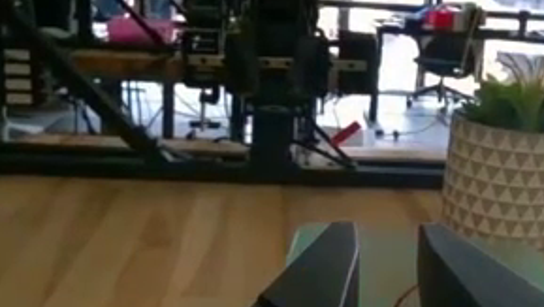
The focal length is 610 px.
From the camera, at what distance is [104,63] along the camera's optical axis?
1.650m

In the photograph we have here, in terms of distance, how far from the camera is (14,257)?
1.839 ft

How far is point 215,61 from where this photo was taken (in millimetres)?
593

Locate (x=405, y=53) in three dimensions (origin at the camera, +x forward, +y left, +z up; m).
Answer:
(3.728, -0.832, 0.618)

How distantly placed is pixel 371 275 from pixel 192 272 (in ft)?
0.519

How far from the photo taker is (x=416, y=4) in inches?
152.47

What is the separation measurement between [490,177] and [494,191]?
0.045 ft

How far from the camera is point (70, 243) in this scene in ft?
1.933

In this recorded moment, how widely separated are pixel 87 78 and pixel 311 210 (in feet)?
1.038

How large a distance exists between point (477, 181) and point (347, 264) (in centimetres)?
54.4

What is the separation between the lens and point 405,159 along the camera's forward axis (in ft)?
2.715

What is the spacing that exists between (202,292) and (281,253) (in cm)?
10.1

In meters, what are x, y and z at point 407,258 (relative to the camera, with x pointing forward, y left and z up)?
(0.473, -0.107, -0.083)

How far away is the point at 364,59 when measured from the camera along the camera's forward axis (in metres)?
0.581

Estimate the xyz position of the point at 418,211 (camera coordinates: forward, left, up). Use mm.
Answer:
(697, -171, -67)

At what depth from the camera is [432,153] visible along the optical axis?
0.852 metres

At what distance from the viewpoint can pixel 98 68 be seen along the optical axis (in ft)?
5.421

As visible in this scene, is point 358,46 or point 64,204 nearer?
point 358,46
